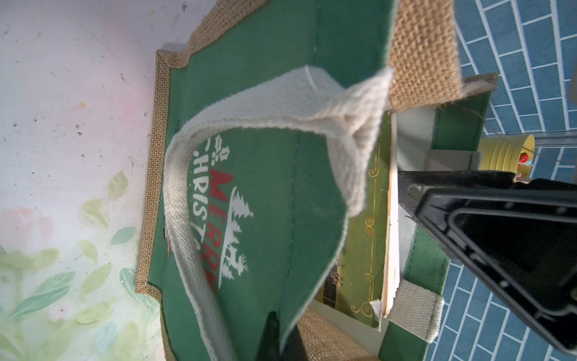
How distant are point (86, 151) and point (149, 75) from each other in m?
0.10

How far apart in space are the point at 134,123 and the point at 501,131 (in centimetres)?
99.2

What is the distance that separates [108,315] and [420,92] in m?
0.35

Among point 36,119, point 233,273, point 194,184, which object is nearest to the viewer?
point 233,273

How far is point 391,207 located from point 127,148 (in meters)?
0.26

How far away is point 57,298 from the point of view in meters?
0.20

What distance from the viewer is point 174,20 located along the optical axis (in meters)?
0.23

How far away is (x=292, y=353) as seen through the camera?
6.5 cm

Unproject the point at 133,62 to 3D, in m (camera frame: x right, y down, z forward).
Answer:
(-0.161, -0.115, 0.217)

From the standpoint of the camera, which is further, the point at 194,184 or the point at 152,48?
the point at 152,48

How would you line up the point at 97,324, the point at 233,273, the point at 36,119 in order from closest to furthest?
the point at 233,273 < the point at 36,119 < the point at 97,324

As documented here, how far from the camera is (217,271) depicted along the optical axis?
126 millimetres

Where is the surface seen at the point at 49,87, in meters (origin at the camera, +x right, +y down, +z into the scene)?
(-0.218, -0.080, 0.186)

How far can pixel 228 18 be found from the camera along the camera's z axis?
0.12m

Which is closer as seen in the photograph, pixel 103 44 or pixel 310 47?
pixel 310 47

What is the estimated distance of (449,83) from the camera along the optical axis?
81mm

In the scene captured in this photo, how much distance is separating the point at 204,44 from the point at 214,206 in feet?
0.39

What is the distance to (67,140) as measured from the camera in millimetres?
196

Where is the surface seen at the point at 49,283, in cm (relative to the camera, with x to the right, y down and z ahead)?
(-24.3, 9.8, 20.0)

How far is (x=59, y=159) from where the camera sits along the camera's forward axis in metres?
0.20

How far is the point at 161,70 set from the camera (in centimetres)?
22.7

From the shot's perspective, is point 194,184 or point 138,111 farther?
point 138,111
